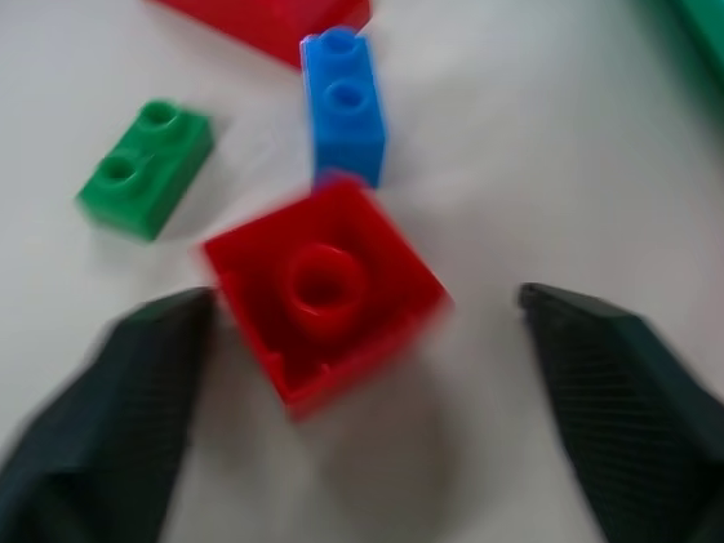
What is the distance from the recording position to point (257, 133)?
5.13 inches

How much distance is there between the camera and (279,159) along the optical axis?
0.416 ft

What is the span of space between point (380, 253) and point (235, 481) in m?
0.05

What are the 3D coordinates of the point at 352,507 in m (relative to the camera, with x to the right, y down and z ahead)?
(-0.002, 0.043, 0.093)

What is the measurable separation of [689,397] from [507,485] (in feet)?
0.13

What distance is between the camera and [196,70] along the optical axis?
13.9cm

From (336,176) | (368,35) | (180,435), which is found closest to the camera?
(180,435)

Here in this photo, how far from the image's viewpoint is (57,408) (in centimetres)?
6.3

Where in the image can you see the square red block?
[327,292]

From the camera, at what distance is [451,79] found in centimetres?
14.4

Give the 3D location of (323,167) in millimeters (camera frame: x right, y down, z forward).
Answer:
(-9, -24, 115)

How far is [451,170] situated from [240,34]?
0.07m

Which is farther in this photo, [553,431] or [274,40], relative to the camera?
[274,40]

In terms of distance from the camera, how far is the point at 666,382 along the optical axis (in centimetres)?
6.8

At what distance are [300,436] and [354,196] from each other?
4.8cm

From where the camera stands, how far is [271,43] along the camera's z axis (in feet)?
0.45

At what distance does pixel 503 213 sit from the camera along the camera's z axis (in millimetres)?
124

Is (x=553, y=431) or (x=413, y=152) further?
(x=413, y=152)
